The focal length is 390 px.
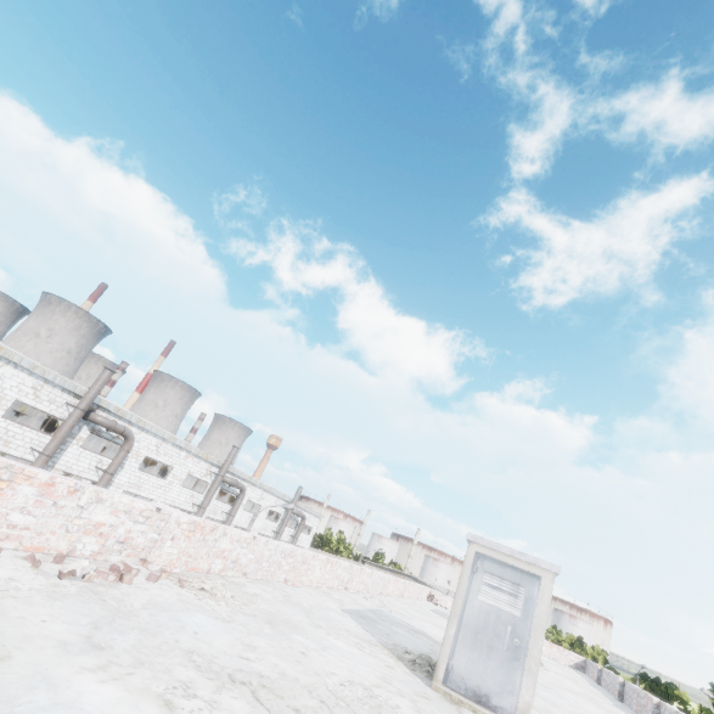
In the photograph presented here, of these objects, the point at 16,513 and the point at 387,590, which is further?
the point at 387,590

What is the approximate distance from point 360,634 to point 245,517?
3480 centimetres

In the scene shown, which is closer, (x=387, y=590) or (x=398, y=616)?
(x=398, y=616)

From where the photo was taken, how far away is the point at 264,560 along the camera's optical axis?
331 inches

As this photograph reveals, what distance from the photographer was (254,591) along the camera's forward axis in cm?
709

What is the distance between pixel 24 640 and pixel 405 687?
15.4ft

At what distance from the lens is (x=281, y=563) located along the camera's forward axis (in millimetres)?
9031

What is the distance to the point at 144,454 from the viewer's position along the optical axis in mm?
27556

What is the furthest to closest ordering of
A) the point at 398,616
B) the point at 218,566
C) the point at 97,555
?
the point at 398,616 > the point at 218,566 > the point at 97,555

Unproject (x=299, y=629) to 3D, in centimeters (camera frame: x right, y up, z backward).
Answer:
(-87, -422, -588)

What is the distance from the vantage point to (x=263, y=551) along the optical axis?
830cm

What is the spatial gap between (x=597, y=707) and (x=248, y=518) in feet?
111

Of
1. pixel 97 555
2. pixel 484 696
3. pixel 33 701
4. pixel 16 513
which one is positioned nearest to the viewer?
pixel 33 701

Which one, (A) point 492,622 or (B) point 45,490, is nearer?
(B) point 45,490

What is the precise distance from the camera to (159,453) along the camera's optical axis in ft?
94.1

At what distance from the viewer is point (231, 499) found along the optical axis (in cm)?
3941

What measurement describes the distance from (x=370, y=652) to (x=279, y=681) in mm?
3223

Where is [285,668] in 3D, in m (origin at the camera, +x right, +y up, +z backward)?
(-0.77, -3.40, -4.14)

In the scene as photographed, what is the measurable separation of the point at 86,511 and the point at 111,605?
4.66 feet

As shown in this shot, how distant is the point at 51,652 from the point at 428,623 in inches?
560

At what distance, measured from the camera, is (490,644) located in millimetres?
5764

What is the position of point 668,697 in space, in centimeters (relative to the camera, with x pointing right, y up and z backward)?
(3634, -3986, -4293)

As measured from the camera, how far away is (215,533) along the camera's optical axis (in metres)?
6.92
